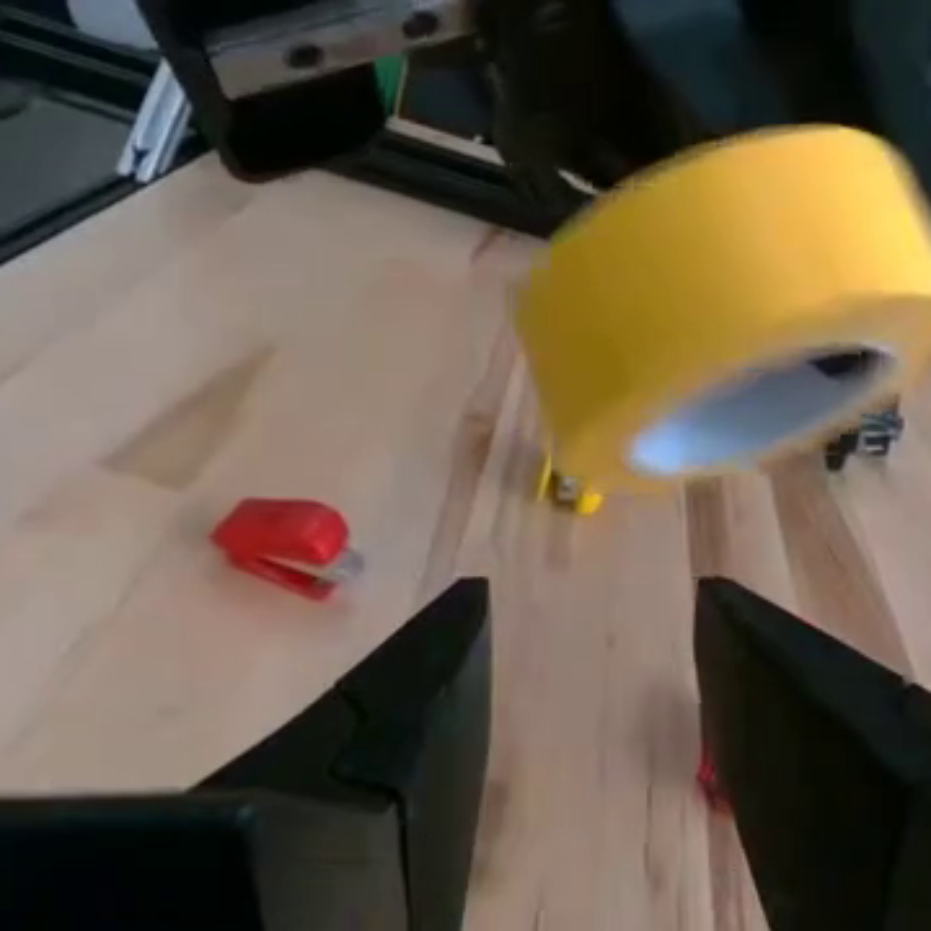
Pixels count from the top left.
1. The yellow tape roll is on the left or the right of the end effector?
That's right.
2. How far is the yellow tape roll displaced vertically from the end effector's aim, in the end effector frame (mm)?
I'd say 40 millimeters up.
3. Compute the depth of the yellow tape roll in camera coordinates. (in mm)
Depth: 98 millimeters.
